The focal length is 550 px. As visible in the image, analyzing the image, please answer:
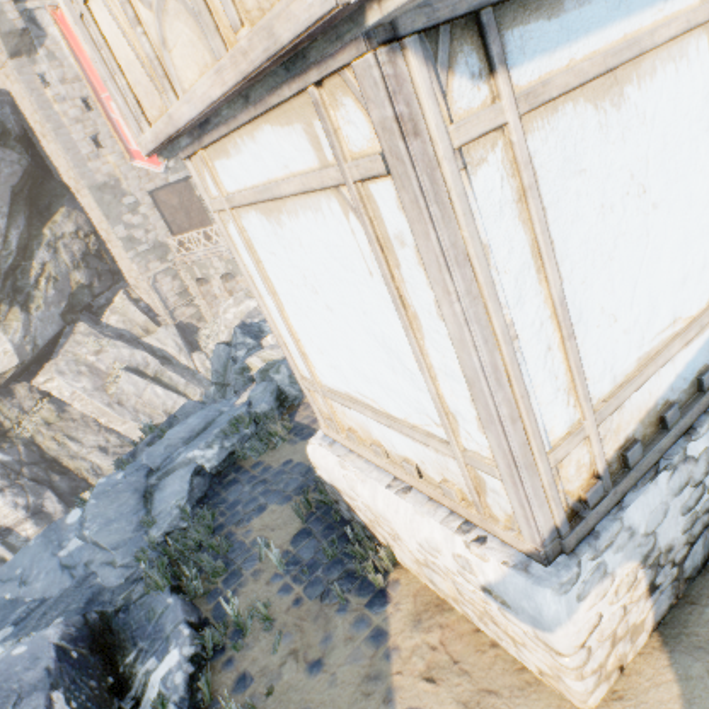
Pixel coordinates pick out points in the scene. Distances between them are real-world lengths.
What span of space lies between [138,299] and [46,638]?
32160mm

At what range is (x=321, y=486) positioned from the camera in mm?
6326

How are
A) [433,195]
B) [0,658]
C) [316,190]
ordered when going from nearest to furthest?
[433,195], [316,190], [0,658]

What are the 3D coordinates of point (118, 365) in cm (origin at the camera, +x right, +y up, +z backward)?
(-1245, -64, -3021)

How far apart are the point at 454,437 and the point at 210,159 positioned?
9.10ft

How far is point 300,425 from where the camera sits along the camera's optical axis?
8.39 m

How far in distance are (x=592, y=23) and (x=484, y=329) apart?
5.31ft

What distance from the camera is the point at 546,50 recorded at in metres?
2.55

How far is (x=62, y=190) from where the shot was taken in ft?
106

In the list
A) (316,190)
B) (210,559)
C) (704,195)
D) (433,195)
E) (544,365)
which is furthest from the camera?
(210,559)

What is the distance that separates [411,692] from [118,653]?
2.96 m

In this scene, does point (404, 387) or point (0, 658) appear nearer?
point (404, 387)

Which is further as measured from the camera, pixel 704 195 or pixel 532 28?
pixel 704 195

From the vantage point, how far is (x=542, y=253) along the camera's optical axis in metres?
2.70

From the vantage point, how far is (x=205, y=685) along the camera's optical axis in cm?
454

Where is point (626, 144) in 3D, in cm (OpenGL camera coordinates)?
(151, 116, -293)

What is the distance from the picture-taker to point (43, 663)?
4.30 m

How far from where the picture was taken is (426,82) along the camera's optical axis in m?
2.22

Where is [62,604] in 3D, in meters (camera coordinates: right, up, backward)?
(-3.15, -2.73, -6.14)

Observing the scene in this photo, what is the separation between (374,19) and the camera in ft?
6.30

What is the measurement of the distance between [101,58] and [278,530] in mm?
4788

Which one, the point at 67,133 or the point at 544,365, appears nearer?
the point at 544,365

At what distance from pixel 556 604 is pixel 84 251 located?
34.3m
